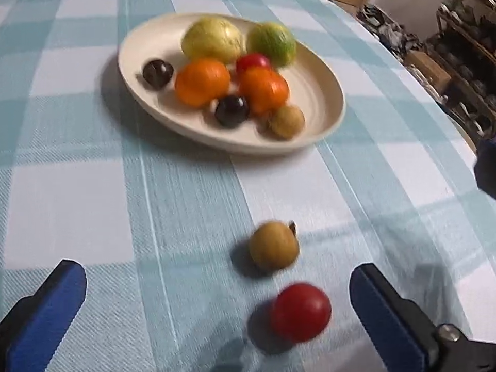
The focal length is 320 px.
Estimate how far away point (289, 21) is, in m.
0.481
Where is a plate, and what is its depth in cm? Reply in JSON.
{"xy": [316, 91], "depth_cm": 33.7}
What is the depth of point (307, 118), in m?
0.307
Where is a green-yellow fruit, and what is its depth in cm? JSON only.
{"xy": [215, 37], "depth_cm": 28.4}
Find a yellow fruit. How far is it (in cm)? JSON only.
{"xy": [273, 245], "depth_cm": 18.6}
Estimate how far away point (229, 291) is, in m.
0.189
